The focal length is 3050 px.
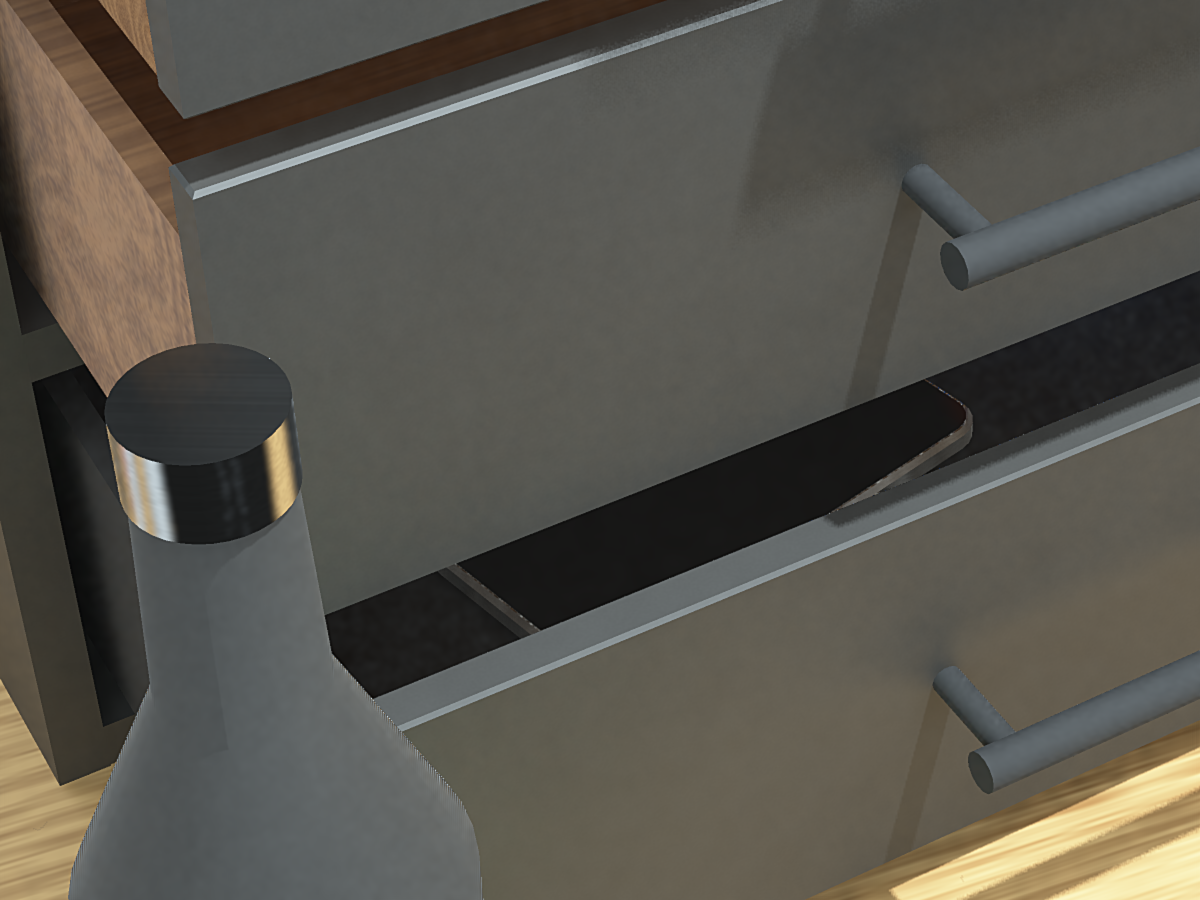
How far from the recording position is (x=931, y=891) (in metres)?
0.80

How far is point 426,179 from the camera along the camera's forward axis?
23.70 inches

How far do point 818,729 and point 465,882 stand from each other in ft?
0.64

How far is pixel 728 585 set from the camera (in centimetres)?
69.0

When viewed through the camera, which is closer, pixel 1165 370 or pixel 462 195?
pixel 462 195

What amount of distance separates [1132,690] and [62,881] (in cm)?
28.6

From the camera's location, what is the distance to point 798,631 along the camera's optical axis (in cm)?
70.8

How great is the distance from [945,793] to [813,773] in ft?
0.16

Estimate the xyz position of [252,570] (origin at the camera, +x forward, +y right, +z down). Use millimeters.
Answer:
(496, -56, 20)

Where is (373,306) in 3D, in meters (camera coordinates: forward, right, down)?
(0.615, -0.046, -0.029)

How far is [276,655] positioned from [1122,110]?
10.78 inches

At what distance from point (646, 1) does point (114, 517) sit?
20.5 centimetres

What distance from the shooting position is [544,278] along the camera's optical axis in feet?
2.08

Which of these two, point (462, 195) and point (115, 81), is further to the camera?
point (115, 81)

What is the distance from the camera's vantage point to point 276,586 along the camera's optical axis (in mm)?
501

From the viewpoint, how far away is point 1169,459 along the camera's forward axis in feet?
2.43

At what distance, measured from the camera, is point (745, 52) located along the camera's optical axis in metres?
0.62

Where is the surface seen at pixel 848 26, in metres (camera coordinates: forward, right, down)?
(0.634, 0.052, -0.088)

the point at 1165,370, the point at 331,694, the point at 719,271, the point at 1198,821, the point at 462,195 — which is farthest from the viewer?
the point at 1165,370

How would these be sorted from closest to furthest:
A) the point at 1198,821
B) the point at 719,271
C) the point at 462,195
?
the point at 462,195, the point at 719,271, the point at 1198,821

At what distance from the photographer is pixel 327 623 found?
853mm

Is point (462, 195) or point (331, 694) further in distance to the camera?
point (462, 195)

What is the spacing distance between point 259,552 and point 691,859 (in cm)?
27.0
